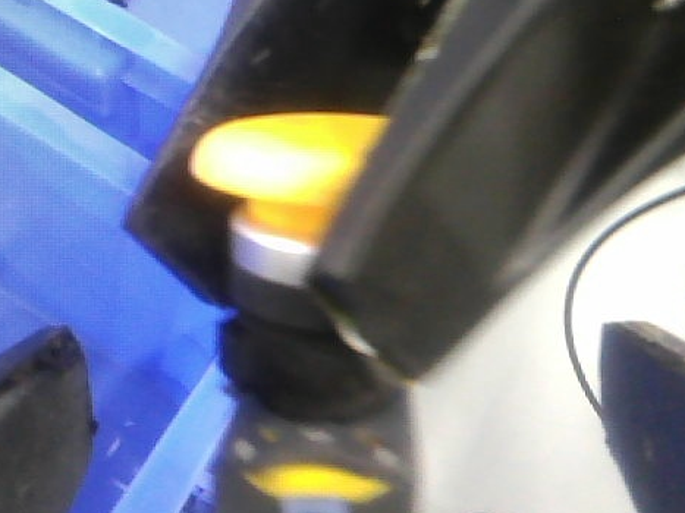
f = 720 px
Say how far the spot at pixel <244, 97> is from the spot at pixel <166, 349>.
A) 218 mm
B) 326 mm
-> A
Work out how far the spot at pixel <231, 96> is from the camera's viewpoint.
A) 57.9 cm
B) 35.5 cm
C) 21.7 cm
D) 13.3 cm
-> D
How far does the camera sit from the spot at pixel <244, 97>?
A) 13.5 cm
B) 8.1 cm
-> A
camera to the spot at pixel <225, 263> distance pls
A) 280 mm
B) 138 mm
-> B
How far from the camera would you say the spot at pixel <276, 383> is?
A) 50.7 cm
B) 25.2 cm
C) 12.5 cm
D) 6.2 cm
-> C
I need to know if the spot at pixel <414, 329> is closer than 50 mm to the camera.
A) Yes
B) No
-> B
